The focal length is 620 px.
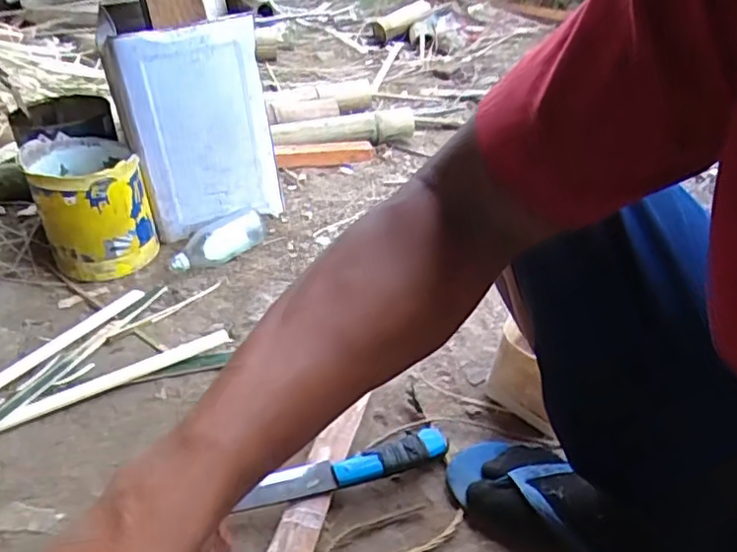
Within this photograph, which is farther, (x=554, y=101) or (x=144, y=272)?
(x=144, y=272)

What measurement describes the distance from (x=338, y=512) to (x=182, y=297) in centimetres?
46.5

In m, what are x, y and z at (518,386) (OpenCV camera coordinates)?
(0.179, 0.132, 0.739)

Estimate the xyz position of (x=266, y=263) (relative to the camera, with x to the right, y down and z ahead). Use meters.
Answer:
(-0.173, -0.021, 1.057)

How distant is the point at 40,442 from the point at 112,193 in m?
0.381

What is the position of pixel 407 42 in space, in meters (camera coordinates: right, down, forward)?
(0.156, -0.924, 2.458)

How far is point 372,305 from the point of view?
0.307 m

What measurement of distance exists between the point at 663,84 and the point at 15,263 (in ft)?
3.516

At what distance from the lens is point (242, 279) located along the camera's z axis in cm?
101.2

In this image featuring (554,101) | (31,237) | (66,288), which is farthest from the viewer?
(31,237)

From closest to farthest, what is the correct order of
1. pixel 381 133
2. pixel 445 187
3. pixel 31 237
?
pixel 445 187
pixel 31 237
pixel 381 133

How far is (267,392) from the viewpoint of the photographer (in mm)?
274

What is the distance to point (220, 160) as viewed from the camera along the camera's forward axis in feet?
3.499

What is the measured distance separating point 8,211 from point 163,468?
113.8 cm

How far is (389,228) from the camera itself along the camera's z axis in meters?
0.327

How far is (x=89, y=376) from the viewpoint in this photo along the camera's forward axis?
31.98 inches

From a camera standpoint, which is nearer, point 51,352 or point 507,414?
point 507,414

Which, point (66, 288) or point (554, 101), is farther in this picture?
point (66, 288)

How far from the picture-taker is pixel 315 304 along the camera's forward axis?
1.009 ft

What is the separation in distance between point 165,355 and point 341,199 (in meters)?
0.537

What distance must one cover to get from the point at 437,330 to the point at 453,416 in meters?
0.450

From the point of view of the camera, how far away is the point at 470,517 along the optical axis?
25.64 inches

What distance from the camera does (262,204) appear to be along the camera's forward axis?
1.157 m
